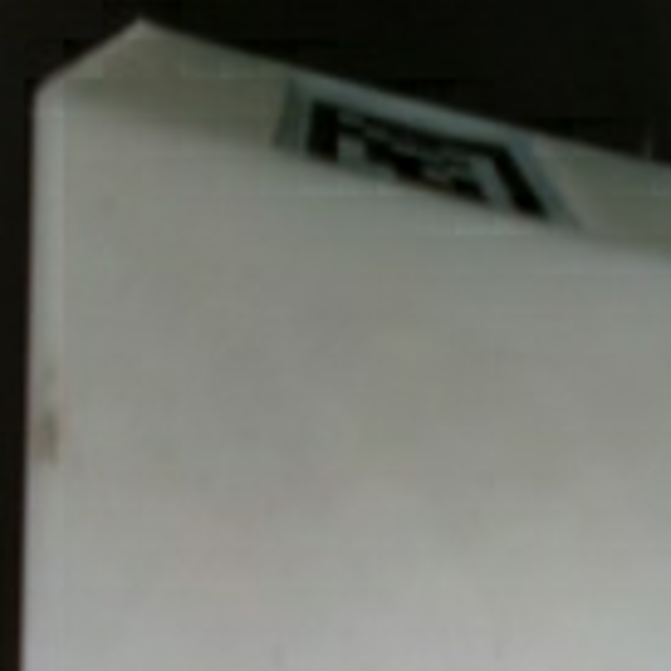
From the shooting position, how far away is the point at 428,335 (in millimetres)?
59

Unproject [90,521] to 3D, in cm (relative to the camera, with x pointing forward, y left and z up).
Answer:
(6.1, 1.9, -0.8)

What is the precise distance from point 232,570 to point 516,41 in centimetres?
4.7

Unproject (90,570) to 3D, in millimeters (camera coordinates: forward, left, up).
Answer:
(62, 19, -11)

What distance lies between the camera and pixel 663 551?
61 millimetres

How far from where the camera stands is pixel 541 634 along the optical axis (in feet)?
0.204

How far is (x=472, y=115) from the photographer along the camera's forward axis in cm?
8.7

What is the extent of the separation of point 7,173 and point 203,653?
45 millimetres

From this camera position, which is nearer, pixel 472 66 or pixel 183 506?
pixel 183 506

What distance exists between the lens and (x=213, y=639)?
0.206ft

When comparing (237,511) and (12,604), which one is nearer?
(237,511)

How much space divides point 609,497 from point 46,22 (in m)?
0.065

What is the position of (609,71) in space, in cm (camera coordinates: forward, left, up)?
(8.7, -3.1, 1.7)

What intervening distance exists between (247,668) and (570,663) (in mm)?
26

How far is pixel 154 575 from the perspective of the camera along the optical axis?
0.062 meters

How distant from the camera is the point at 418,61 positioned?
3.41 inches

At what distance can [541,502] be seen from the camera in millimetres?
60

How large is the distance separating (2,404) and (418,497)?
0.188 ft

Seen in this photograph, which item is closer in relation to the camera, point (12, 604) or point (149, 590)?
point (149, 590)

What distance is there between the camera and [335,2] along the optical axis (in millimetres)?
86
